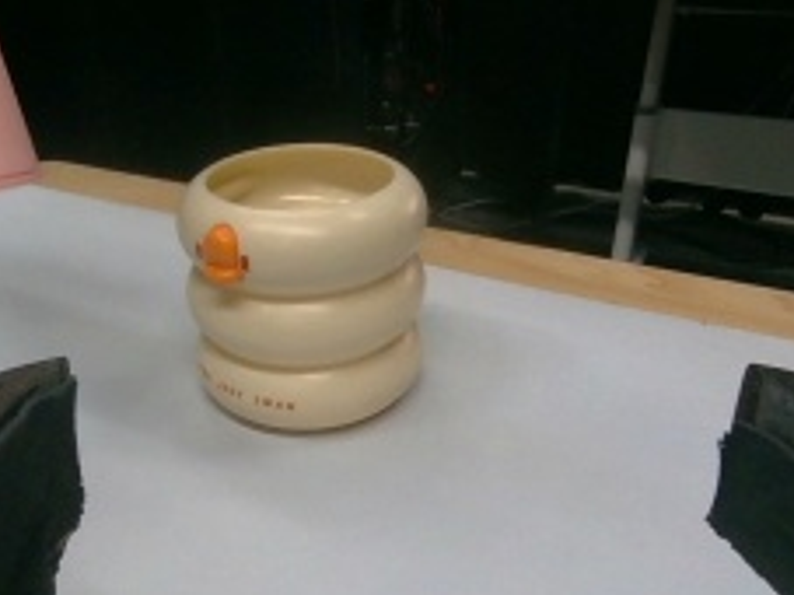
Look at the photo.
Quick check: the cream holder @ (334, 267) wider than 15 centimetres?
no
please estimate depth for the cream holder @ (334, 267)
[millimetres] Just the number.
282
